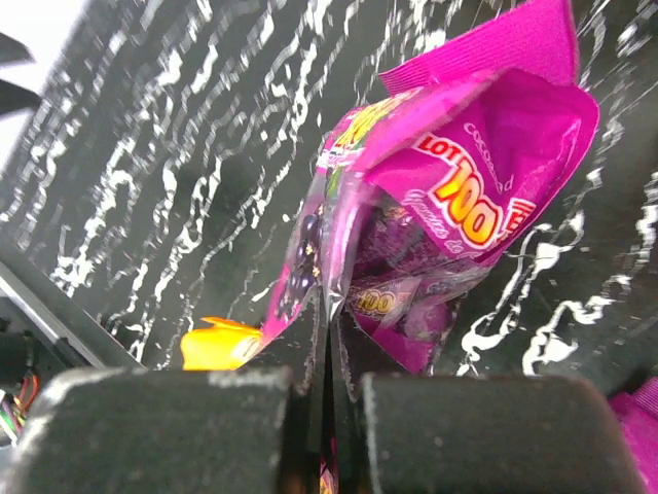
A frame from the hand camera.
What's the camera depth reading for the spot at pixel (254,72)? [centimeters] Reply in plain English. Along the camera's viewing axis, the spot at pixel (254,72) is 41.2 cm out.
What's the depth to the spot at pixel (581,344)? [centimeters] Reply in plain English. Looking through the camera, the spot at pixel (581,344) is about 25.3 cm away.
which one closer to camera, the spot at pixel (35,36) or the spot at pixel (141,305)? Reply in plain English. Between the spot at pixel (35,36) and the spot at pixel (141,305), the lens is nearest to the spot at pixel (141,305).
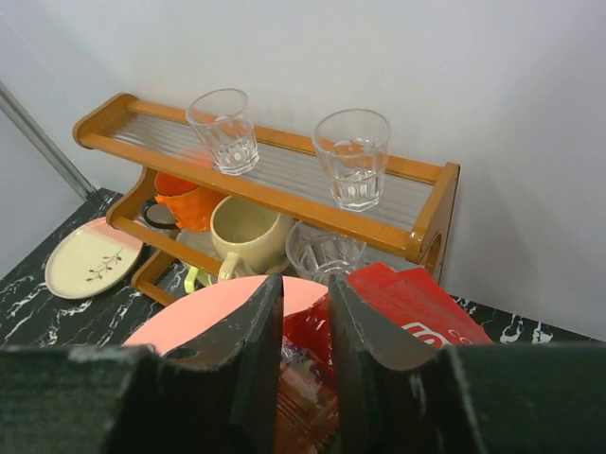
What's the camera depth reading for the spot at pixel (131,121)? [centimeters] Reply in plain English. Along the camera's viewing axis, the spot at pixel (131,121) is 52.7 cm out.
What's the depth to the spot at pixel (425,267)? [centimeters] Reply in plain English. Looking through the camera, the spot at pixel (425,267) is about 40.8 cm away.
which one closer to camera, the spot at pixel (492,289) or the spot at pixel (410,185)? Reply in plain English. Between the spot at pixel (492,289) and the spot at pixel (410,185), the lens is nearest to the spot at pixel (410,185).
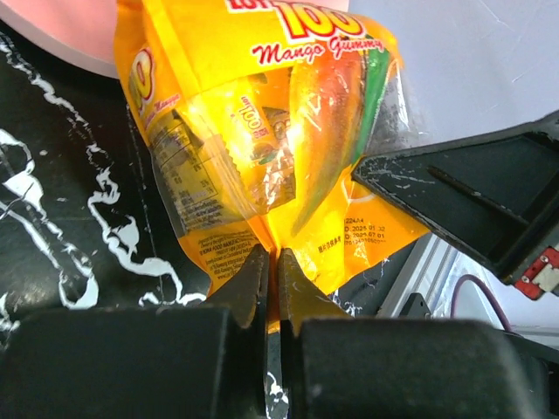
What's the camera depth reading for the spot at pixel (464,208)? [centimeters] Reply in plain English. Along the camera's viewing axis, the spot at pixel (464,208) is 15.8 cm out.
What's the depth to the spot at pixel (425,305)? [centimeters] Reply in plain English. Looking through the camera, the spot at pixel (425,305) is about 43.0 cm away.
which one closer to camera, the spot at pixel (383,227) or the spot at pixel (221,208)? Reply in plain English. Between the spot at pixel (383,227) and the spot at pixel (221,208), the lens is nearest to the spot at pixel (221,208).
